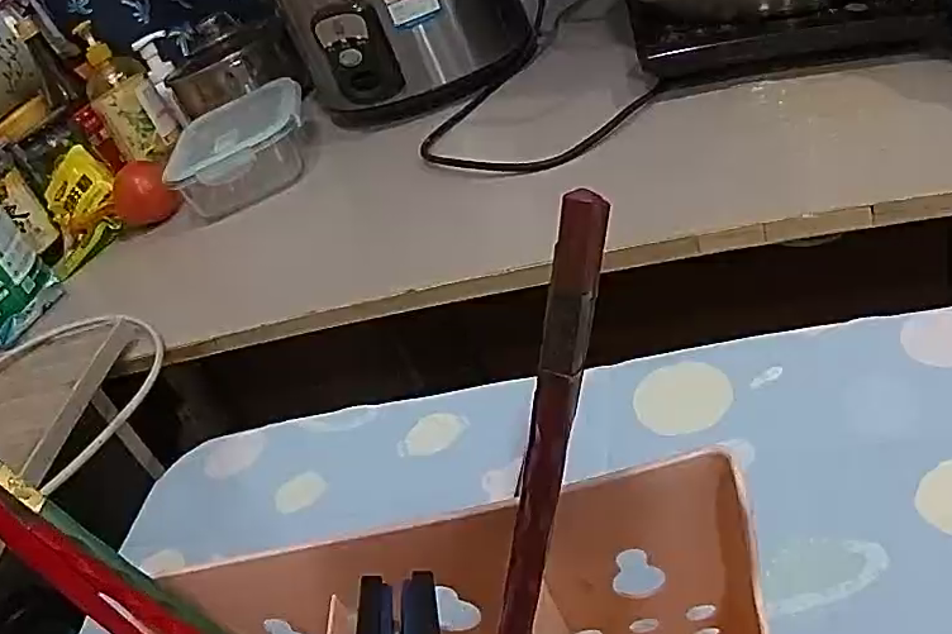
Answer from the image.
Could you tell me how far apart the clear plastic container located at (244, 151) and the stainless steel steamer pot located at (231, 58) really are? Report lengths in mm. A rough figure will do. It's about 275 mm.
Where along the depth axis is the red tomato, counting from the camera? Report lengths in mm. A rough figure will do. The camera is 813 mm from the red tomato.
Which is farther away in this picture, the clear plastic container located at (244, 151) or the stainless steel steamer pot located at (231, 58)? The stainless steel steamer pot is deeper.
